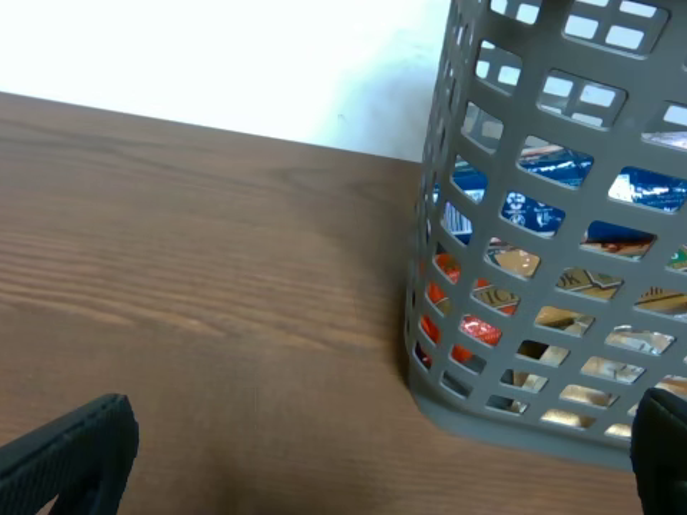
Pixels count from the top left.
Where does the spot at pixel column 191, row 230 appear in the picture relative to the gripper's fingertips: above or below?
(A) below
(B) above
B
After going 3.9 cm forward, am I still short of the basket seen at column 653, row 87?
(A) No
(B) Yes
B
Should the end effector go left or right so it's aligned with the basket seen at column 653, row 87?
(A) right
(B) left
A
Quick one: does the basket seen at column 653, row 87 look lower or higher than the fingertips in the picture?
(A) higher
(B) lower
A
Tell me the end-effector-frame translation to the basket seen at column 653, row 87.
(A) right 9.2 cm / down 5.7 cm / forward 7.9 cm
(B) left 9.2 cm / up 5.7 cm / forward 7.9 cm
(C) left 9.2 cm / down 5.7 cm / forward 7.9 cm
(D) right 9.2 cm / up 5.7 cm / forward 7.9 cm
D
